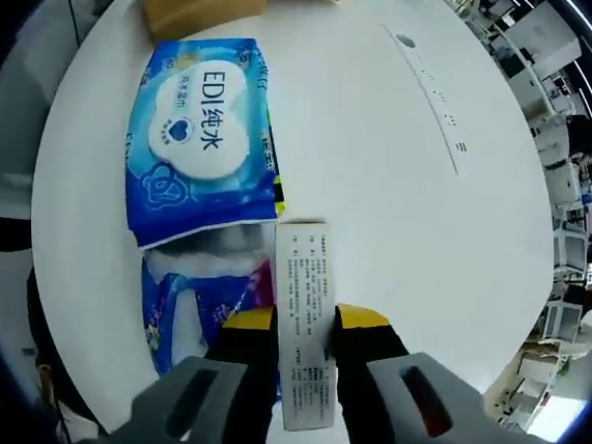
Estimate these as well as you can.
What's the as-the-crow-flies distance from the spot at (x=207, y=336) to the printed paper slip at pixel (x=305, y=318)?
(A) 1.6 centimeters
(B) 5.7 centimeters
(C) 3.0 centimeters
(B) 5.7 centimeters
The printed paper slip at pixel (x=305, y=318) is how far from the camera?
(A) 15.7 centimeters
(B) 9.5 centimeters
(B) 9.5 centimeters
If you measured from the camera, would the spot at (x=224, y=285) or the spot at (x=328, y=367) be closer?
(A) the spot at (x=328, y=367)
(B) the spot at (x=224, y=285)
(A) the spot at (x=328, y=367)
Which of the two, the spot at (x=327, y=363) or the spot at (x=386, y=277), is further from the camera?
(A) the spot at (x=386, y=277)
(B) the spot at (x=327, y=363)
(A) the spot at (x=386, y=277)
